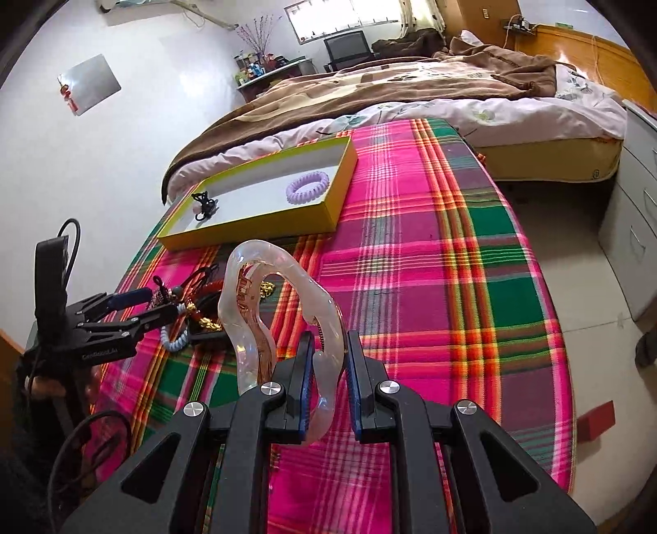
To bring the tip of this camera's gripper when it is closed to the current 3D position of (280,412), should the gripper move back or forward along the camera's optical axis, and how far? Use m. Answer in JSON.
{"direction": "back", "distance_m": 0.061}

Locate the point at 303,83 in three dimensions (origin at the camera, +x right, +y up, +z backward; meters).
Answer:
(-0.130, 1.073, -1.105)

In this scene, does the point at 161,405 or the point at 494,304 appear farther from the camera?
the point at 161,405

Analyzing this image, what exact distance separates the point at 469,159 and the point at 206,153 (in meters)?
0.858

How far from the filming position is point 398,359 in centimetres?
14.1

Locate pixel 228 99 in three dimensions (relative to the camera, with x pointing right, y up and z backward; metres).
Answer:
(-0.972, 1.741, -1.905)

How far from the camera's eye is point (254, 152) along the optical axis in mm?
702

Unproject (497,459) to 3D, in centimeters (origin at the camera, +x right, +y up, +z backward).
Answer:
(4.6, -4.9, -4.2)

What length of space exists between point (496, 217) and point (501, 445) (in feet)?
0.626

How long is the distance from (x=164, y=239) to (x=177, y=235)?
0.128 feet

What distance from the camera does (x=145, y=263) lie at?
0.360m

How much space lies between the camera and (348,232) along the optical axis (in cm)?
22.3

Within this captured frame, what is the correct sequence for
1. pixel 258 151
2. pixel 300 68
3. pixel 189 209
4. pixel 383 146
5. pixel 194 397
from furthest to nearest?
pixel 300 68, pixel 258 151, pixel 189 209, pixel 383 146, pixel 194 397

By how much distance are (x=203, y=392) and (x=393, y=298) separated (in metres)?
0.162

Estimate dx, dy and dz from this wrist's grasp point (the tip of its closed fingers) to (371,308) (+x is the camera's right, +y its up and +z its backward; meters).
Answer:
(0.030, 0.014, -0.040)

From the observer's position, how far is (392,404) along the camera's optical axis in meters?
0.069

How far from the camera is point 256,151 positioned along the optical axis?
2.299 ft

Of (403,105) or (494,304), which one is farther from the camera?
(403,105)

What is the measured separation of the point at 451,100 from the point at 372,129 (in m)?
0.389

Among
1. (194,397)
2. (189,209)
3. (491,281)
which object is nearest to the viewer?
(491,281)

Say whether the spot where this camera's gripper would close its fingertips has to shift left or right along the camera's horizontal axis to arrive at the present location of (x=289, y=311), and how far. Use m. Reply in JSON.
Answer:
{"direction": "left", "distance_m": 0.029}

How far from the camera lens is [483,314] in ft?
0.446

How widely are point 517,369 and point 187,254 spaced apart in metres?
0.374

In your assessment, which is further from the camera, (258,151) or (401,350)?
(258,151)

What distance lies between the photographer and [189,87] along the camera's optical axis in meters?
1.443

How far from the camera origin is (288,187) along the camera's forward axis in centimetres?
29.3

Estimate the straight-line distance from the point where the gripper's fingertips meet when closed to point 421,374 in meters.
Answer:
0.057
